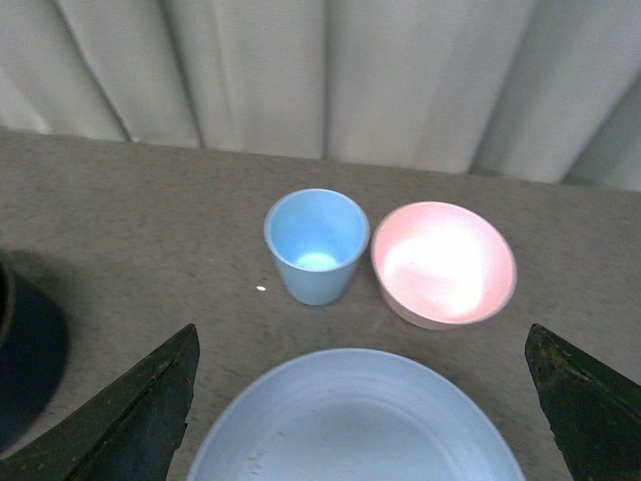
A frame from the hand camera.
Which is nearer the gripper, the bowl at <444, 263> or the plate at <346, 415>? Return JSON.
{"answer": "plate"}
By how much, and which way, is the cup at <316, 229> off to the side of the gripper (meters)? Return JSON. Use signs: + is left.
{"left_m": 0.012}
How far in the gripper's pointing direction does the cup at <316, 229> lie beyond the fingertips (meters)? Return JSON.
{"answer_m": 0.235}
